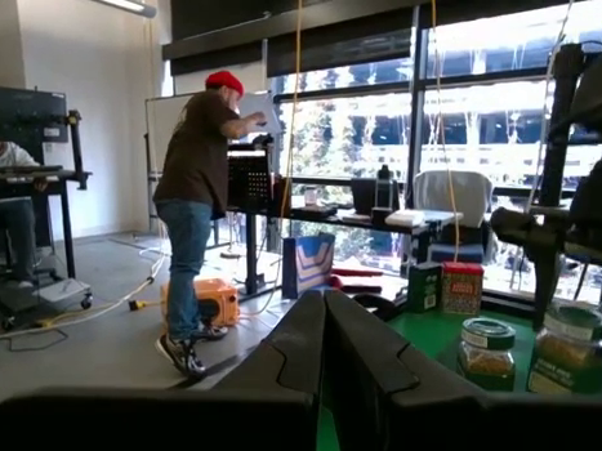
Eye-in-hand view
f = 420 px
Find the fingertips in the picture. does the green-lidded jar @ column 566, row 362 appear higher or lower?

Lower

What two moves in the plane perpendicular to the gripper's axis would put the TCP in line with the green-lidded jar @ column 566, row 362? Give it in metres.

0.218 metres to the right, 0.156 metres down

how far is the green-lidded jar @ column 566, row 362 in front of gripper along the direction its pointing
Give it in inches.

Approx. 7.3 inches

